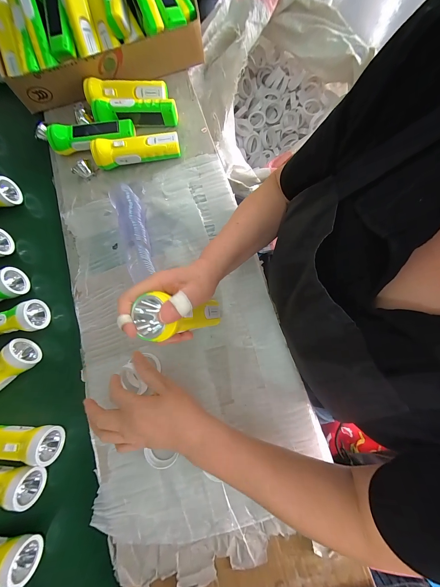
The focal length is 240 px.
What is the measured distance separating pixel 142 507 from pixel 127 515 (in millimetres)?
23

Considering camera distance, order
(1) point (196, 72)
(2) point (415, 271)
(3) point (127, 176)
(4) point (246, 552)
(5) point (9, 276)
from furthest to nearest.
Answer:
(1) point (196, 72) → (3) point (127, 176) → (5) point (9, 276) → (4) point (246, 552) → (2) point (415, 271)

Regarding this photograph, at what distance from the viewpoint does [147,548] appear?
33.0 centimetres

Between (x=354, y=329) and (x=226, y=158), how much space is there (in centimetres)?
46.7

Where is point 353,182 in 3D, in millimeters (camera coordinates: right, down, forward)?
(115, -96, 203)

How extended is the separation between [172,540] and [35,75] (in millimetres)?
738

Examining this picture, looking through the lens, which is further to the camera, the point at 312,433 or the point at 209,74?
the point at 209,74

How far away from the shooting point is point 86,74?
40.1 cm

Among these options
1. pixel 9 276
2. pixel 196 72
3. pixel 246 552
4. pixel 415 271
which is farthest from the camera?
pixel 196 72

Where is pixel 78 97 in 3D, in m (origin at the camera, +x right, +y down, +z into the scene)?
(-0.263, -0.365, 0.437)

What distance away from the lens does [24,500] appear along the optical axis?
1.075ft

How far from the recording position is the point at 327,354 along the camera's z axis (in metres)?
0.221

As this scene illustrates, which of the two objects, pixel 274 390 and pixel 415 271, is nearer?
pixel 415 271

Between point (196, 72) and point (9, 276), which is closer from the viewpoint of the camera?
point (9, 276)

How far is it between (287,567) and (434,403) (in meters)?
0.338

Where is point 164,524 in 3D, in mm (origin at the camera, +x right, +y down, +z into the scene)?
(-80, 331, 337)

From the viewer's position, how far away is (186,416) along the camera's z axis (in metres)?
0.267

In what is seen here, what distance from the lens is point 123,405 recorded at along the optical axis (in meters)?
0.279

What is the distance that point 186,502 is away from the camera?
343mm

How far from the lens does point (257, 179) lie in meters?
0.548

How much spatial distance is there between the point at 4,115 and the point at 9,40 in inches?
6.69

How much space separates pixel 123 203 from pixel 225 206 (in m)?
0.184

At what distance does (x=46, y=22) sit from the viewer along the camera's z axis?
346 millimetres
